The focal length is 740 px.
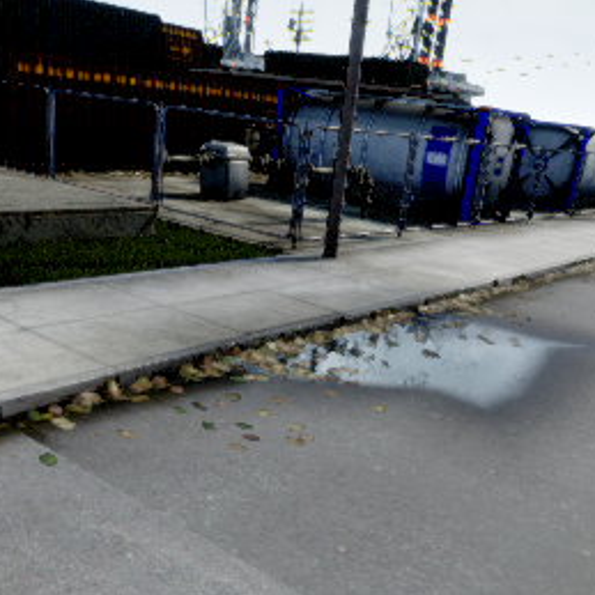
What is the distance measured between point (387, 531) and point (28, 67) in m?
18.0

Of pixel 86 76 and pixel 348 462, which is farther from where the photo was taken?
pixel 86 76

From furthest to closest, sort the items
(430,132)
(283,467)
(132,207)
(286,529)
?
(430,132) → (132,207) → (283,467) → (286,529)

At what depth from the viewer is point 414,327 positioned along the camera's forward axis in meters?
10.2

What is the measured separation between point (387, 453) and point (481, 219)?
1573 cm

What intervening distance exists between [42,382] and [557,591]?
4.43 metres

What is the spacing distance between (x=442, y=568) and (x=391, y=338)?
204 inches

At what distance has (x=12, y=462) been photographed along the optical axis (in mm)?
5293

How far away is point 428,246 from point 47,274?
857cm

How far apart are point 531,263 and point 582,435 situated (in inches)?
355

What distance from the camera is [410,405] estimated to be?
7.29m

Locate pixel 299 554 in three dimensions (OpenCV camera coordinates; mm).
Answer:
(20, 1656, 4506)

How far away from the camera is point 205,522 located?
15.6 feet

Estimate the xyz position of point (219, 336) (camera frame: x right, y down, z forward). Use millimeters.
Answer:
(-849, 478, 8159)

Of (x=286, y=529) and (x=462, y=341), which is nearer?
(x=286, y=529)

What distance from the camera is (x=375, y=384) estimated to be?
7775 millimetres

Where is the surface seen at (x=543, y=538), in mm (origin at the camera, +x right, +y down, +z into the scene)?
(1761, 1733, 5008)

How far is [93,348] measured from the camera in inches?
289

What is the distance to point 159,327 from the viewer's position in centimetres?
825

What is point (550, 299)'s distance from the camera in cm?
1310

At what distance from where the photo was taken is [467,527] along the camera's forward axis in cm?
506

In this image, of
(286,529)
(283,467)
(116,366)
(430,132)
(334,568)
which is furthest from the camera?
(430,132)

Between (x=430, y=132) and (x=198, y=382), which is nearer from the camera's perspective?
(x=198, y=382)
